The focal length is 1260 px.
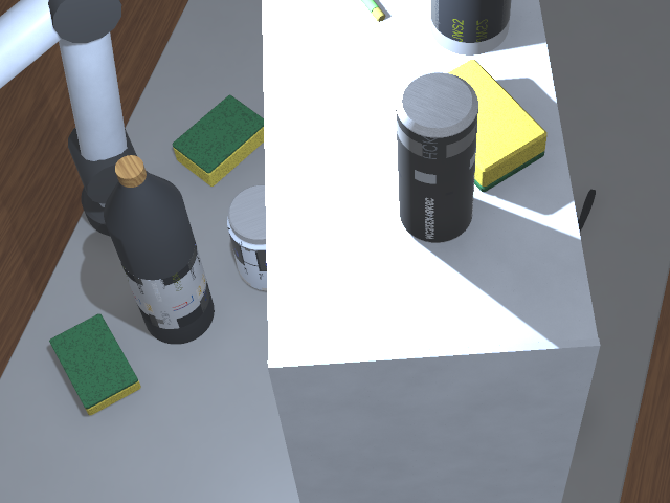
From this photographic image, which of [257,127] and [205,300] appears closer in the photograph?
[205,300]

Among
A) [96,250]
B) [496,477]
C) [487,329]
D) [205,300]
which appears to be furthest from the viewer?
[96,250]

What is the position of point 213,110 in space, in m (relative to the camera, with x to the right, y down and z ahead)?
(-0.163, -0.188, 1.691)

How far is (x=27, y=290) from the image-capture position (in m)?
2.395

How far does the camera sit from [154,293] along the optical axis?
1.444 meters

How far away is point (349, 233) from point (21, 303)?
1.582m

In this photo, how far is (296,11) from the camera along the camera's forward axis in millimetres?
1040

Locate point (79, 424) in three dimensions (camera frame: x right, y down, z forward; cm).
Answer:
(-30.4, 20.6, 150.0)

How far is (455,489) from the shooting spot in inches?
42.37

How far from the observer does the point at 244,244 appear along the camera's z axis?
4.907 ft

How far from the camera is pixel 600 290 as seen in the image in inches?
61.07

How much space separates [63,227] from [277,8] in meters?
1.512

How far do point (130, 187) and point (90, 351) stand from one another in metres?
0.293

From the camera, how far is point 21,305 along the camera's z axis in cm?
237.9

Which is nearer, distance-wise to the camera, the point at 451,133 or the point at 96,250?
the point at 451,133

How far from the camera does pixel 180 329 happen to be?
151.9 centimetres

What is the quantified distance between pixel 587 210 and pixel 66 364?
2.218ft
